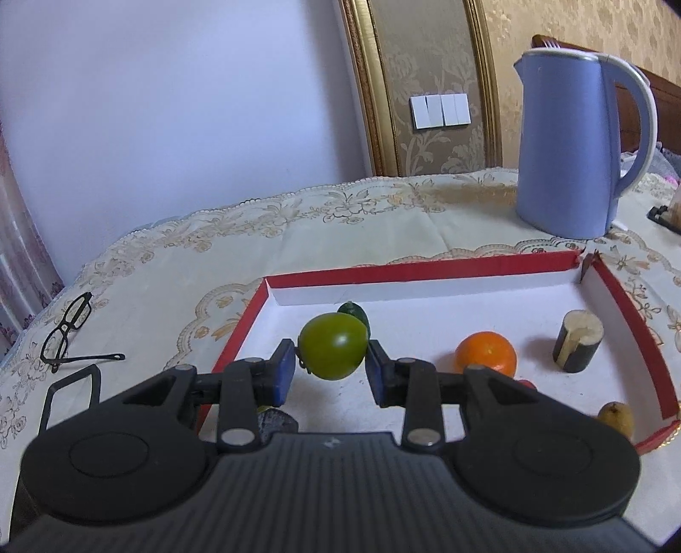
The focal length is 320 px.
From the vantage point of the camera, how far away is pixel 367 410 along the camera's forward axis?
0.20 m

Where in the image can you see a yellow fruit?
(617, 418)

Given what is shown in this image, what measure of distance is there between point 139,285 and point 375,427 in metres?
0.40

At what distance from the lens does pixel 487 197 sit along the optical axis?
1.469ft

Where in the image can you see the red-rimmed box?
[426,267]

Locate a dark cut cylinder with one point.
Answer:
(578, 341)

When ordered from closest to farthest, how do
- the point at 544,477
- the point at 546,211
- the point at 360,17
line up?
the point at 544,477
the point at 546,211
the point at 360,17

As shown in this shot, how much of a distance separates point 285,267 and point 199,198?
0.64 meters

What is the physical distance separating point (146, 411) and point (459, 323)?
234 mm

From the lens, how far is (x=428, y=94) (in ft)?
2.38

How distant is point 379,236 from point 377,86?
51.2cm

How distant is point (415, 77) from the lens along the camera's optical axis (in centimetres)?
70.2

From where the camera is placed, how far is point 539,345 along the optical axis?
20.2 cm

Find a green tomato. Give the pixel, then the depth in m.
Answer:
[333, 351], 0.138 m

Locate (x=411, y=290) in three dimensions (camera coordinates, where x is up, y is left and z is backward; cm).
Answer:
(-1.9, -7.1, -27.7)

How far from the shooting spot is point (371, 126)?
74.9cm

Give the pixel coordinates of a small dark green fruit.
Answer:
(354,314)

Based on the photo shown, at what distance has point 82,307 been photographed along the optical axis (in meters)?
0.35

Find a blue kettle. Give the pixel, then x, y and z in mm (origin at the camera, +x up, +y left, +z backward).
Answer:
(575, 141), at (145, -275, -258)

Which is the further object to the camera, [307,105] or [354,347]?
[307,105]

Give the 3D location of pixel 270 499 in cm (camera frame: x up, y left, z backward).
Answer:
(-4.0, 1.1, -4.4)

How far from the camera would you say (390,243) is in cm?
38.0

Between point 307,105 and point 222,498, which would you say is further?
point 307,105
